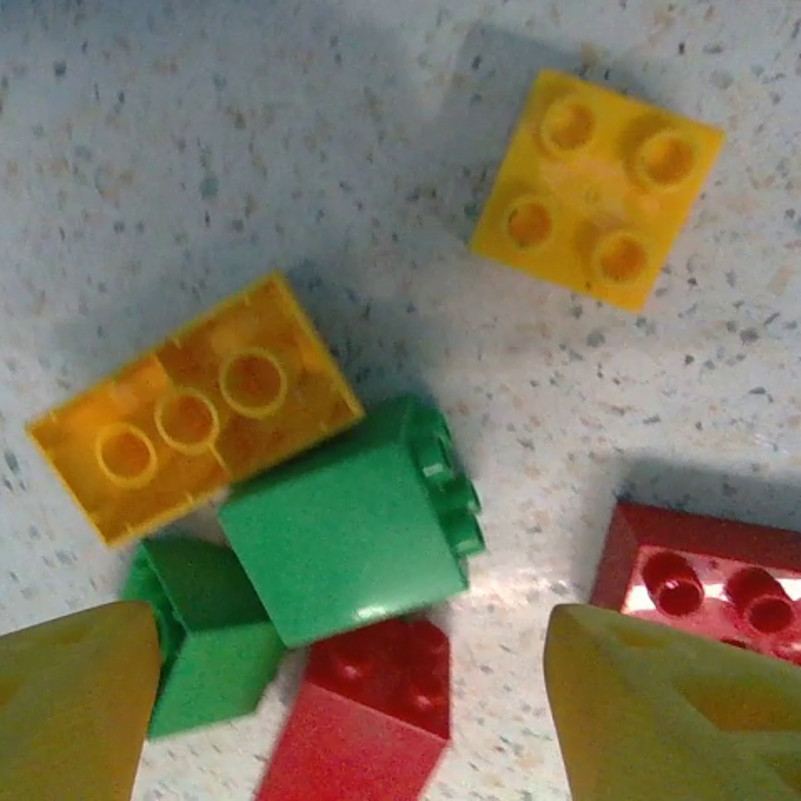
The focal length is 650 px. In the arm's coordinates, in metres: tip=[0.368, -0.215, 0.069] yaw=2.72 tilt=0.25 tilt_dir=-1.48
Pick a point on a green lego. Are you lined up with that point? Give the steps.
Green lego: pixel (351, 538)
Going straight down, the gripper lands at: (366, 551)
Gap right in the image ≈ -0.003 m
Gap up in the image ≈ 0.002 m
Image right, in the arm's axes = (cos(yaw), sin(yaw)) = (cos(2.72), sin(2.72)) = (-0.912, 0.409)
Image up, in the arm's axes = (-sin(yaw), cos(yaw)) = (-0.409, -0.912)
Move = gap right × image right + gap up × image up = -0.003 × (-0.912, 0.409) + 0.002 × (-0.409, -0.912) = (0.002, -0.003) m
Goal = tip + move = (0.368, -0.215) + (0.002, -0.003) = (0.370, -0.218) m
Length of the move = √(0.002² + (-0.003)²) = 0.004 m
Lined up (within 0.02 m)? 0.004 < 0.02, so yes
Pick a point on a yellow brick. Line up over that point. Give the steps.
Yellow brick: pixel (244, 387)
Going straight down, the gripper lands at: (366, 551)
Gap right in the image ≈ -0.025 m
Gap up in the image ≈ 0.027 m
Image right, in the arm's axes = (cos(yaw), sin(yaw)) = (cos(2.72), sin(2.72)) = (-0.912, 0.409)
Image up, in the arm's axes = (-sin(yaw), cos(yaw)) = (-0.409, -0.912)
Move = gap right × image right + gap up × image up = -0.025 × (-0.912, 0.409) + 0.027 × (-0.409, -0.912) = (0.012, -0.035) m
Goal = tip + move = (0.368, -0.215) + (0.012, -0.035) = (0.380, -0.250) m
Length of the move = √(0.012² + (-0.035)²) = 0.037 m
Lined up before moving (within 0.02 m)? 0.037 ≥ 0.02, so no
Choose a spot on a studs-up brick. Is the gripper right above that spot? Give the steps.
Studs-up brick: pixel (366, 735)
Going straight down, the gripper lands at: (366, 551)
Gap right in the image ≈ 0.000 m
Gap up in the image ≈ -0.042 m
Image right, in the arm's axes = (cos(yaw), sin(yaw)) = (cos(2.72), sin(2.72)) = (-0.912, 0.409)
Image up, in the arm's axes = (-sin(yaw), cos(yaw)) = (-0.409, -0.912)
Move = gap right × image right + gap up × image up = 0.000 × (-0.912, 0.409) + (-0.042) × (-0.409, -0.912) = (0.017, 0.038) m
Goal = tip + move = (0.368, -0.215) + (0.017, 0.038) = (0.385, -0.177) m
Length of the move = √(0.017² + 0.038²) = 0.042 m
Lined up (within 0.02 m)? 0.042 ≥ 0.02, so no
